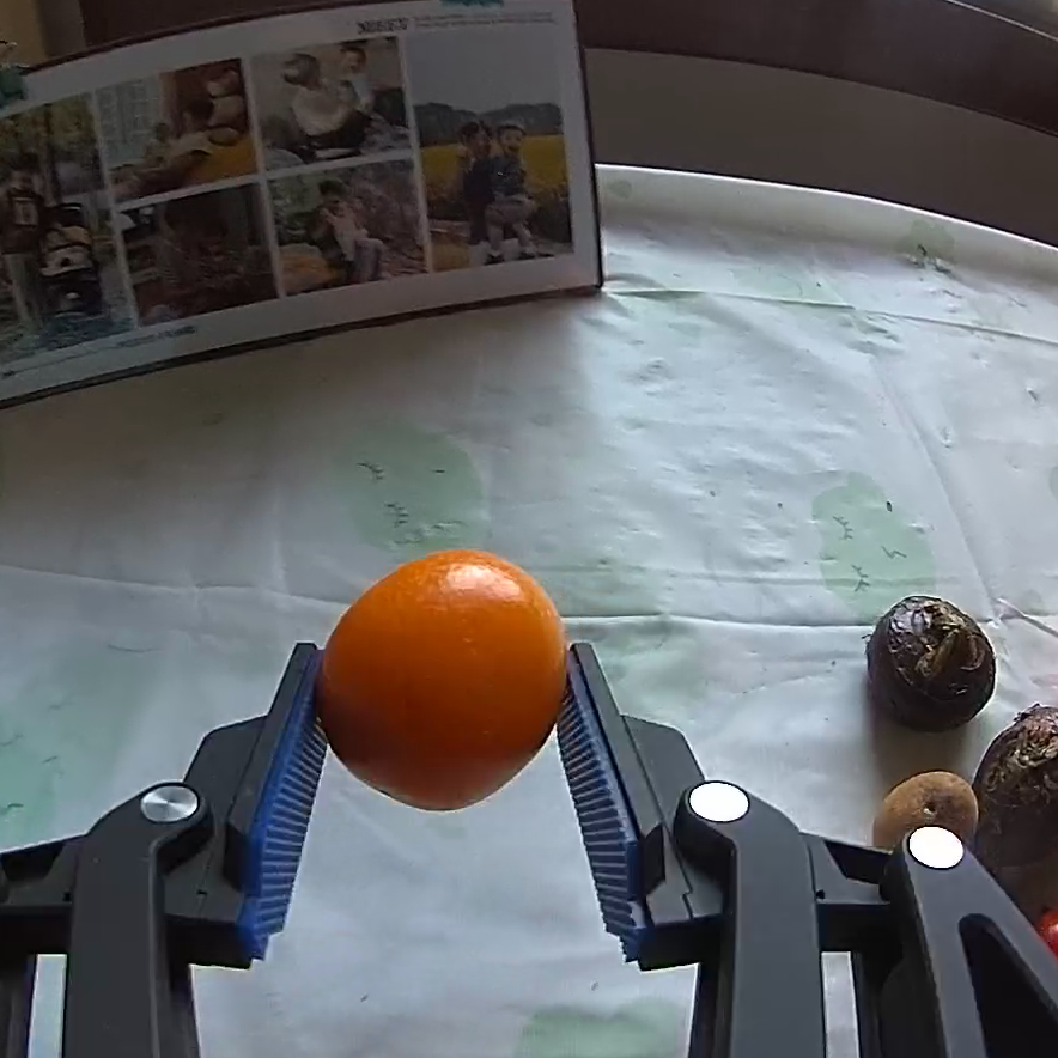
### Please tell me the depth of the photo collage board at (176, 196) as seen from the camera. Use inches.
11.0in

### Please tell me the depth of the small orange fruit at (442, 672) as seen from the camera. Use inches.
3.9in

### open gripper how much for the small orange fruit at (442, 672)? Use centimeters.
3.5cm

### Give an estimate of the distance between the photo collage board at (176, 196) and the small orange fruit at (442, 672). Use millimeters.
256mm

